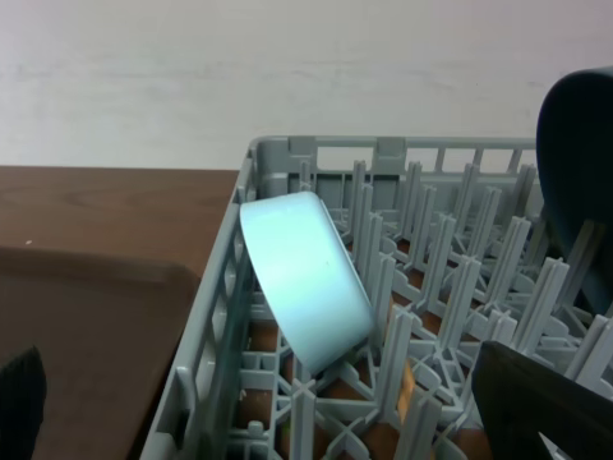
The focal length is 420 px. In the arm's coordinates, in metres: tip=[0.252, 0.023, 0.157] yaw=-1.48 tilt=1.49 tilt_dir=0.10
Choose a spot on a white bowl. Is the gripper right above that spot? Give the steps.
White bowl: at (302, 263)
Where the gripper would land: below the picture
Gap right in the picture ≈ 0.018 m
Gap up in the picture ≈ 0.120 m
Picture right, in the arm's axes = (cos(yaw), sin(yaw)) = (cos(-1.48), sin(-1.48)) = (0.091, -0.996)
Picture up, in the arm's axes = (-sin(yaw), cos(yaw)) = (0.996, 0.091)
Move = gap right * picture right + gap up * picture up = 0.018 * (0.091, -0.996) + 0.120 * (0.996, 0.091) = (0.121, -0.007) m
Target = tip + move = (0.252, 0.023) + (0.121, -0.007) = (0.373, 0.016) m
Length of the move = sqrt(0.121^2 + (-0.007)^2) = 0.121 m
Lined up (within 0.02 m)? 0.121 >= 0.02, so no
